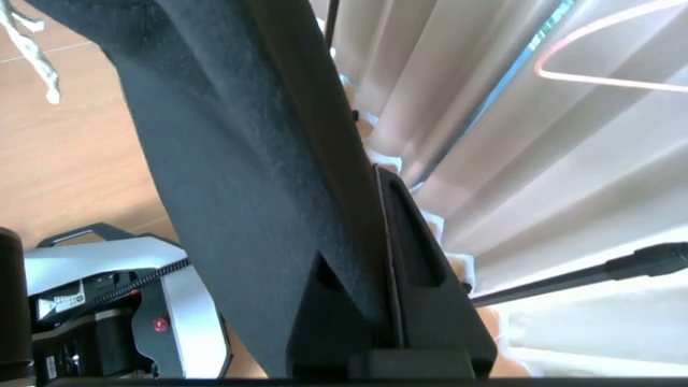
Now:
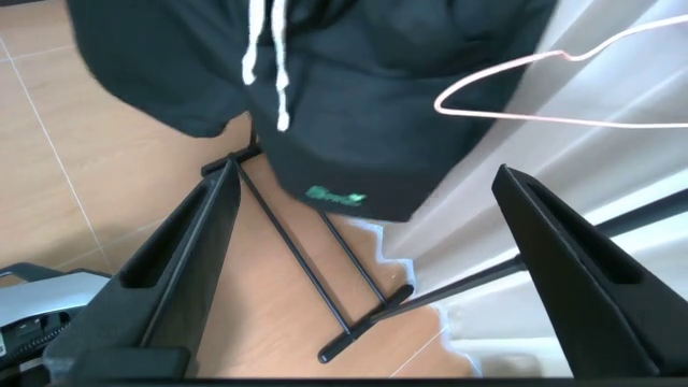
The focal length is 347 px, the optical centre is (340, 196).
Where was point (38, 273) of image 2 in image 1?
[115, 234]
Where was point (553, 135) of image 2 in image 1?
[666, 122]
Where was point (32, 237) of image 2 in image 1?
[113, 201]
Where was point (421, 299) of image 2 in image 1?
[481, 299]
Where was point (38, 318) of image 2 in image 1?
[111, 274]
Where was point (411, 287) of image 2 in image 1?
[469, 286]
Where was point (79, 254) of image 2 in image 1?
[149, 220]
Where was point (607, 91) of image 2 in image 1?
out of view
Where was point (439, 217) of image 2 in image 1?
[508, 212]
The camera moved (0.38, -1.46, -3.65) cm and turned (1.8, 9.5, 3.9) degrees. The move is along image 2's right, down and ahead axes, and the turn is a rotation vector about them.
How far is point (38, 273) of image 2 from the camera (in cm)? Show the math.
In image 1: (115, 234)
Lens distortion: small
With the camera's turn undone = (115, 234) rotated by (-1.8, -9.5, -3.9) degrees = (25, 271)
Disparity in x = 25 - 38 = -13 px
Pixels from centre = 25 - 340 = -315 px
Depth = (focal length · move right - pixels from centre · move ahead) / disparity = (347 · 0.38 - (-315) · (-3.65)) / (-13) = (131.86 - 1149.75) / (-13) = -1017.89 / (-13) = 78.3 cm
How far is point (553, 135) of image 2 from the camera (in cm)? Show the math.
In image 1: (666, 122)
Lens distortion: too large to triangulate
Estimated depth ≈ 62.4 cm
